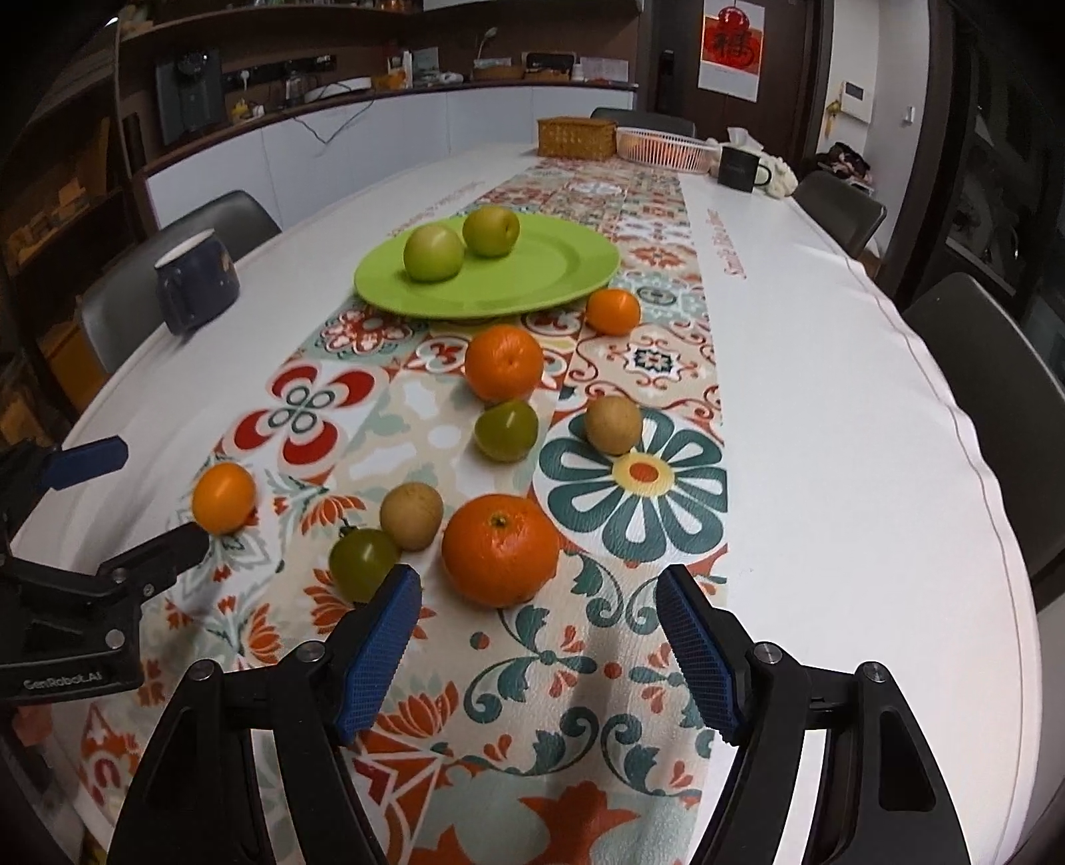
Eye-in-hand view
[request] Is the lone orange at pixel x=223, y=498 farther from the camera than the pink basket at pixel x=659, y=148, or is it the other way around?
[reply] Of the lone orange at pixel x=223, y=498 and the pink basket at pixel x=659, y=148, the more remote from the camera is the pink basket.
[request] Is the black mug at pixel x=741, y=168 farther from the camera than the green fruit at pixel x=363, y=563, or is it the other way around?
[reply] Of the black mug at pixel x=741, y=168 and the green fruit at pixel x=363, y=563, the more remote from the camera is the black mug.
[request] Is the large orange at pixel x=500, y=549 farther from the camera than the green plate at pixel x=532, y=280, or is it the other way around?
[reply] Of the large orange at pixel x=500, y=549 and the green plate at pixel x=532, y=280, the more remote from the camera is the green plate.
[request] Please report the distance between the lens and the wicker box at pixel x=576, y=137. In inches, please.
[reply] The wicker box at pixel x=576, y=137 has a depth from the camera of 27.4 inches.
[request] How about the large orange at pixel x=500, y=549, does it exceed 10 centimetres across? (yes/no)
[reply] No.
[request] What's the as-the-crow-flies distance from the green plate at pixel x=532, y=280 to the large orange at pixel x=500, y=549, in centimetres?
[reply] Between the green plate at pixel x=532, y=280 and the large orange at pixel x=500, y=549, the distance is 23.8 centimetres.
